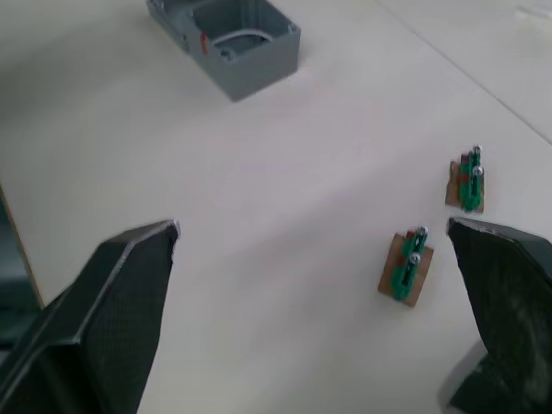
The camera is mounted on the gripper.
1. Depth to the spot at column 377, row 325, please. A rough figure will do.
That's 9 in.
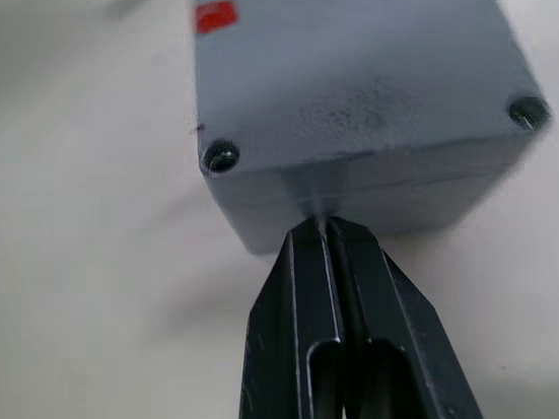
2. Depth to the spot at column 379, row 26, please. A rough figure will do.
That's 3 in.
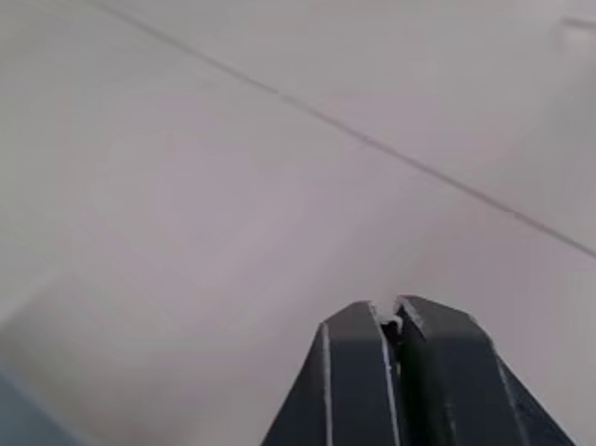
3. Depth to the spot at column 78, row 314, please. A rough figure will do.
That's 9 in.
